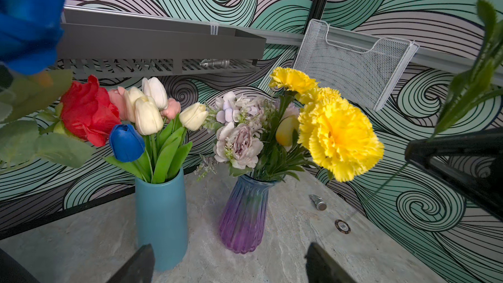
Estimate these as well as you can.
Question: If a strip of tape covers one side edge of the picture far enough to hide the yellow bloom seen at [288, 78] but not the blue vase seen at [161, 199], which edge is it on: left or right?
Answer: Right.

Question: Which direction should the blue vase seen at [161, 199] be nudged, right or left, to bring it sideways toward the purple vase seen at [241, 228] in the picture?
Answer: Right.

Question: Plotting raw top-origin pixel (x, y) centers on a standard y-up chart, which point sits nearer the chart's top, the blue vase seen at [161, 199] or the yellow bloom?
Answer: The blue vase.

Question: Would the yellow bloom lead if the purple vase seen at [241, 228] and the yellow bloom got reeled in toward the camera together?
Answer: Yes.

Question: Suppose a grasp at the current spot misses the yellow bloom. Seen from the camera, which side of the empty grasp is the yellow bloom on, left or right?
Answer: Right.

